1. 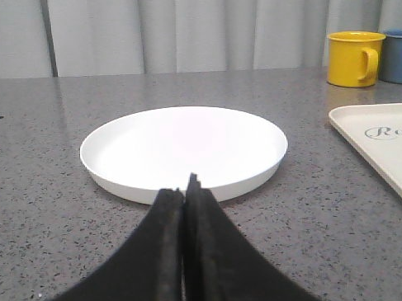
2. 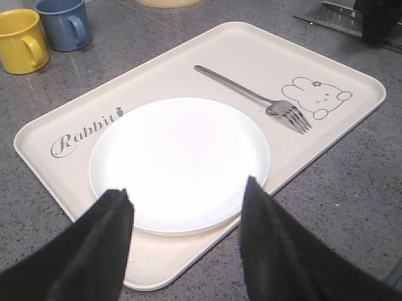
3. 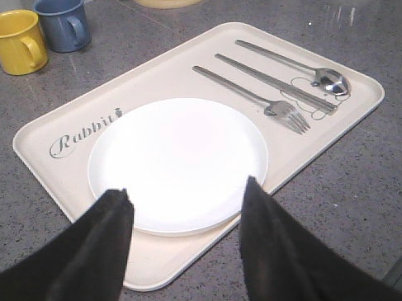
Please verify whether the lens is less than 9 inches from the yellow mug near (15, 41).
no
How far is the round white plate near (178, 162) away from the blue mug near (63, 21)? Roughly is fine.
about 12 inches
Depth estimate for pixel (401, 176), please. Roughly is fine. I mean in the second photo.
about 16 inches
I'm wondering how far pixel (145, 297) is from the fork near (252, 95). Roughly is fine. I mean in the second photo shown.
about 11 inches
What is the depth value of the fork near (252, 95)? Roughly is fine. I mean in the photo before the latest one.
about 20 inches
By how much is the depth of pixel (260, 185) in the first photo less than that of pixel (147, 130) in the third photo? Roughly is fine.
5 inches
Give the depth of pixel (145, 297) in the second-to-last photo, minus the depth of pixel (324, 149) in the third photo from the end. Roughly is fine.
-2 inches
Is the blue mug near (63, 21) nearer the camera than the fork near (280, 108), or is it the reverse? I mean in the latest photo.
the fork
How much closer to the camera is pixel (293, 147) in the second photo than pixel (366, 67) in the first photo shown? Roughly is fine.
4 inches
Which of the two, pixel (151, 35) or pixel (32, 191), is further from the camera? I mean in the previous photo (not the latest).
pixel (151, 35)
